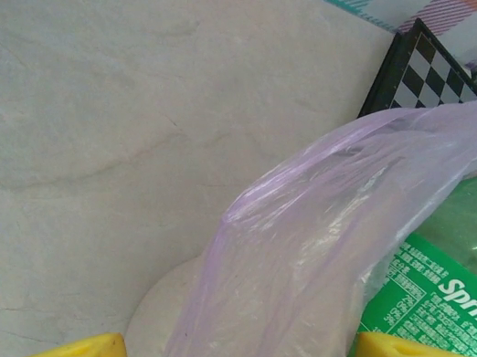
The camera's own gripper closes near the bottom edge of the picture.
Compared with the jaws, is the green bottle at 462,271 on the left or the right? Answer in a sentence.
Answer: Aligning the TCP with the green bottle at 462,271 requires a shift to the right.
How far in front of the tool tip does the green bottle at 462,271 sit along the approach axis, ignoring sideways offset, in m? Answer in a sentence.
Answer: Counting only the direction the gripper points, the green bottle at 462,271 is ahead of the jaw tips by 0.012 m.
